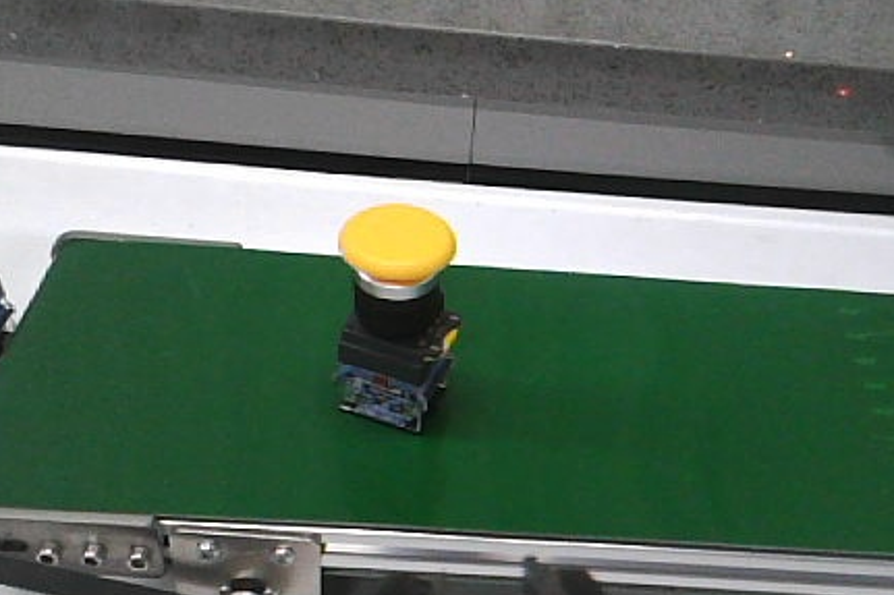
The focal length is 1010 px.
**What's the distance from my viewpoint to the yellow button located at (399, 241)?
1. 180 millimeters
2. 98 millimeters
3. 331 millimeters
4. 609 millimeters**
3. 331 millimeters

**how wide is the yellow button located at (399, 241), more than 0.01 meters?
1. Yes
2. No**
1. Yes

